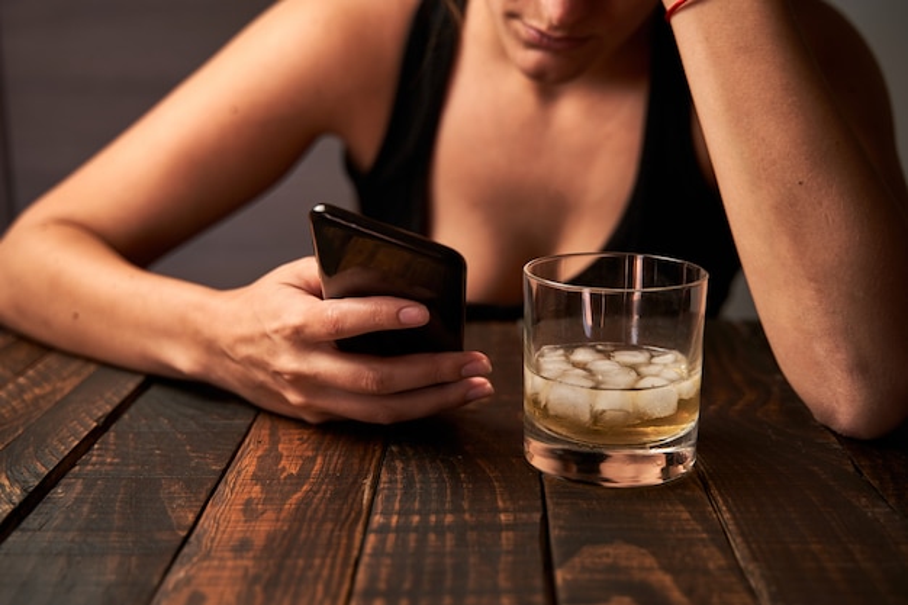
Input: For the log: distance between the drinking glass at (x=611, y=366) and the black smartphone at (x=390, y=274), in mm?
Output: Approx. 111 millimeters
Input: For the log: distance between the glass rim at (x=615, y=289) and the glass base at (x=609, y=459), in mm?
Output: Approx. 76 millimeters
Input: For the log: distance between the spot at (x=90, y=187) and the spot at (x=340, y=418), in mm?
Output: Approx. 301 millimeters
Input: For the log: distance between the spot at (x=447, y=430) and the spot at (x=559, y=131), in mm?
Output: Approx. 330 millimeters
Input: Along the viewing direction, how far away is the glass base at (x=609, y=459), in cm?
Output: Approx. 76.1 centimeters
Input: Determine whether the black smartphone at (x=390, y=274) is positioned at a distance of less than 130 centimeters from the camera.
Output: Yes
